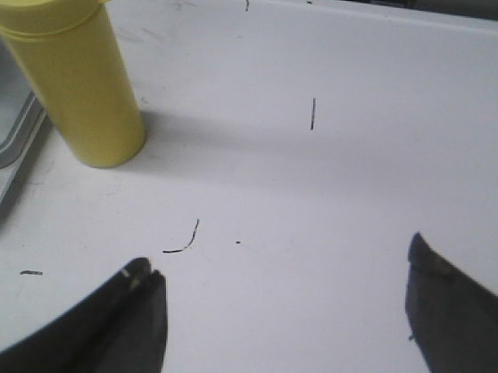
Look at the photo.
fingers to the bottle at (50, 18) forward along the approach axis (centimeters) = 15
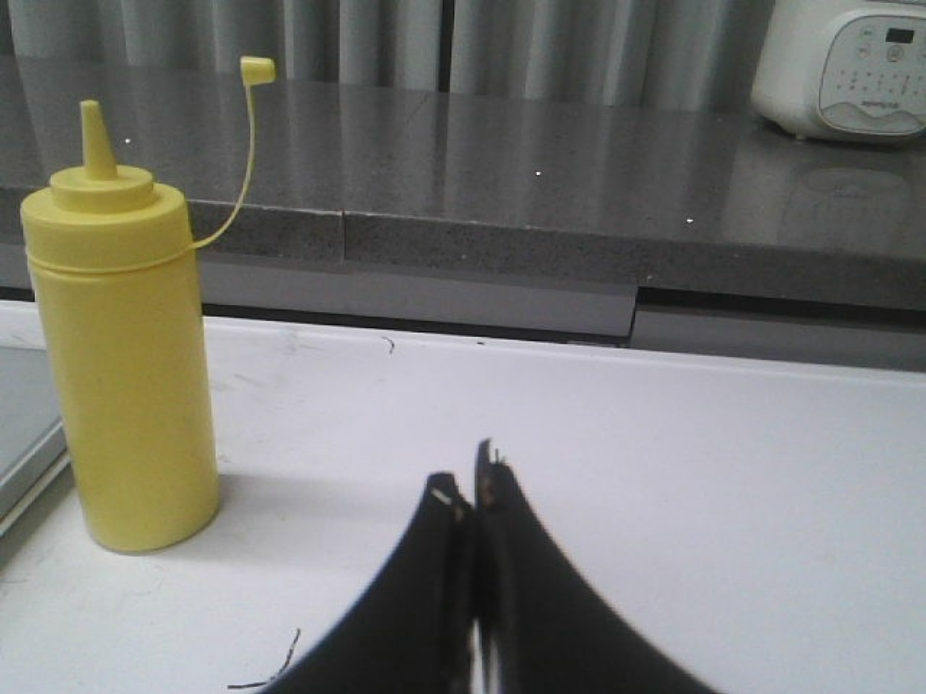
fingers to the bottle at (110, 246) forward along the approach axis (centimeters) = 17
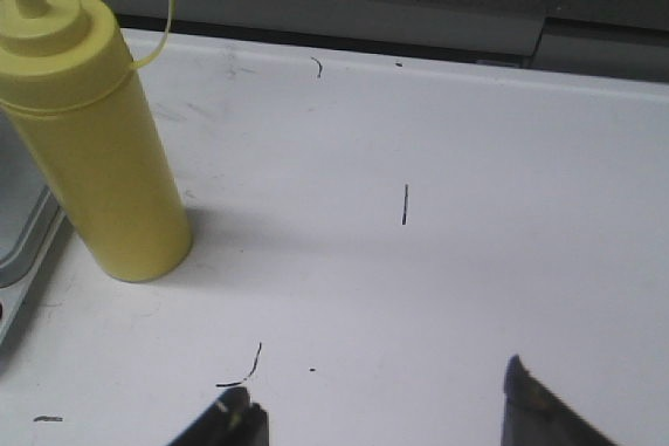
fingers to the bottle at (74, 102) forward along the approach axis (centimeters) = 16
